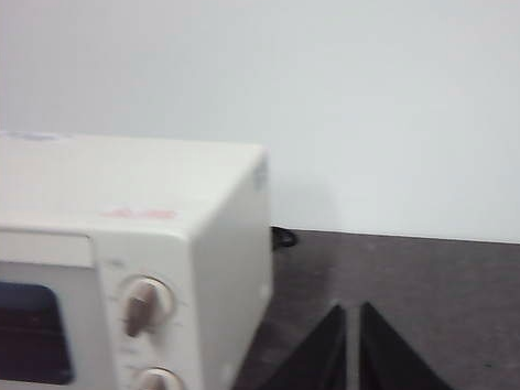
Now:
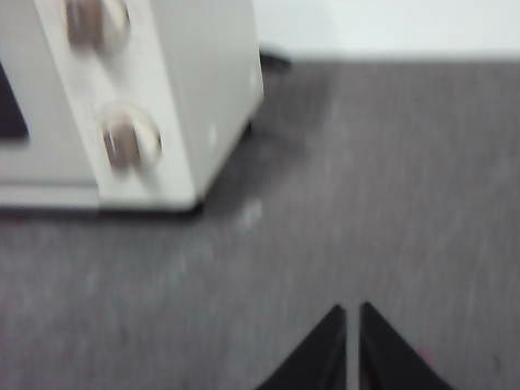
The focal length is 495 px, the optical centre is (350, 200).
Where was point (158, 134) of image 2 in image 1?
[183, 389]
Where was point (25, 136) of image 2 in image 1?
[70, 377]
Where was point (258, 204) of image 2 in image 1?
out of view
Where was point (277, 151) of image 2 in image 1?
[279, 354]
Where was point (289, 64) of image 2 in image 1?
[293, 239]
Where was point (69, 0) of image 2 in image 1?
[133, 299]
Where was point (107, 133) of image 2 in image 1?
out of view
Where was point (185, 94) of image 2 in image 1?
[210, 349]
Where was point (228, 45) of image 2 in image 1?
[247, 278]
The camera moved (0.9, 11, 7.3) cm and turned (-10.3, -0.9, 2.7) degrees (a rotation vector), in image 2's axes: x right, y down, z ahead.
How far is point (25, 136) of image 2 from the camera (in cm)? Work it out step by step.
In image 1: (70, 377)
Lens distortion: small
With the camera's turn undone = (70, 377) rotated by (10.3, 0.9, -2.7) degrees = (99, 293)
Shift in y = 293 - 136 = 157 px
Pixels from centre = 293 - 200 = 93 px
Depth = (focal length * move down - pixels from centre * move ahead) / shift = (495 * 11 - 93 * 7.3) / 157 = (5445 - 678.9) / 157 = 4766.1 / 157 = 30.4 cm
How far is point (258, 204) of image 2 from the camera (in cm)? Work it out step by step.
In image 1: out of view, so can't triangulate
Depth ≈ 37.5 cm
